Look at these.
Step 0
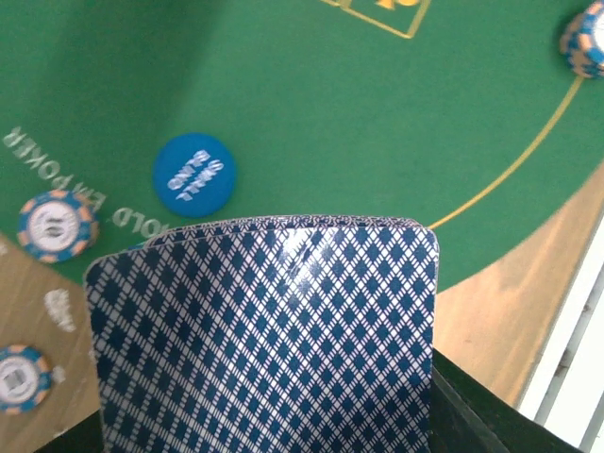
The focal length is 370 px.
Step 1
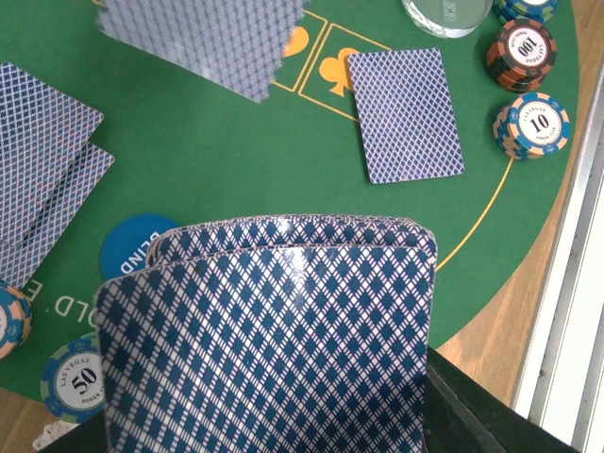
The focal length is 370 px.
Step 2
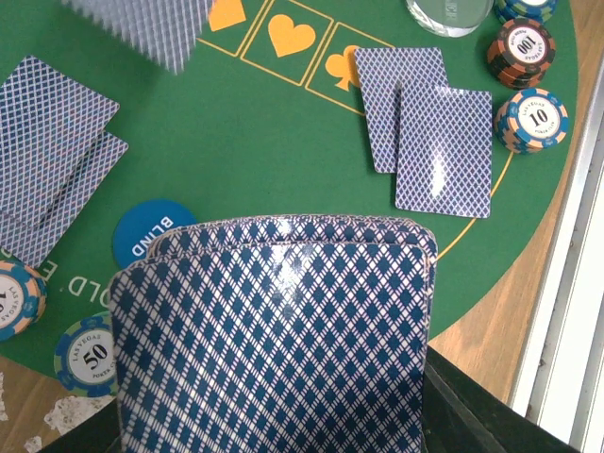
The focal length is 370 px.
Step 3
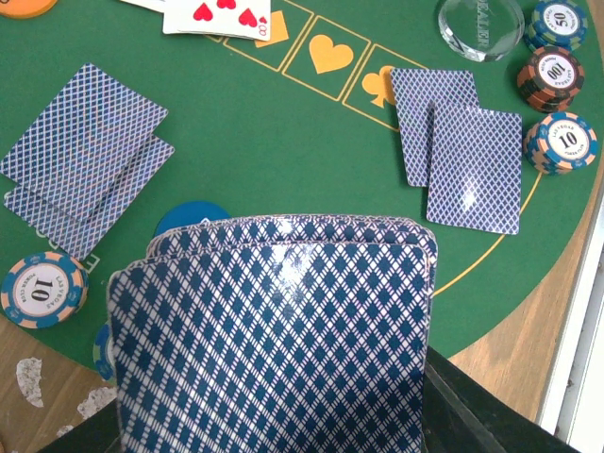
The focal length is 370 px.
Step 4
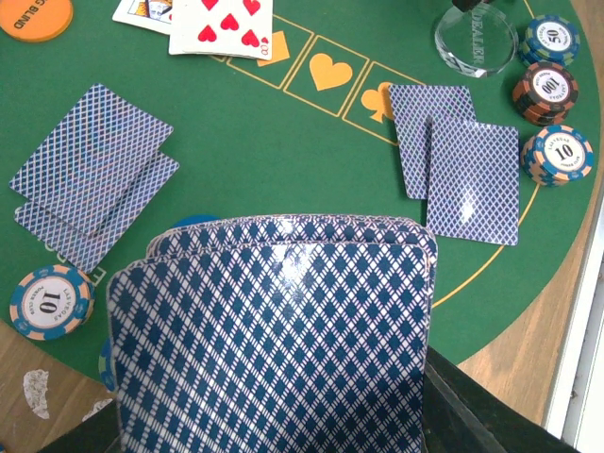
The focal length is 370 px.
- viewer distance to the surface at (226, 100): 0.251 m.
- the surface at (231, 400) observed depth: 0.067 m.
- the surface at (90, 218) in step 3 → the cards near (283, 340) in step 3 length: 0.188 m.
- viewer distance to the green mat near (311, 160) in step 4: 0.245 m.
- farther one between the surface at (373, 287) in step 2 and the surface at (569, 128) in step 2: The surface at (569, 128) in step 2.
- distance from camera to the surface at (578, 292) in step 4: 0.238 m.
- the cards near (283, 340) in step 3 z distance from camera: 0.068 m.
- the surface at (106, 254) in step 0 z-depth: 0.218 m.
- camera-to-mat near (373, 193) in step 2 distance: 0.228 m.
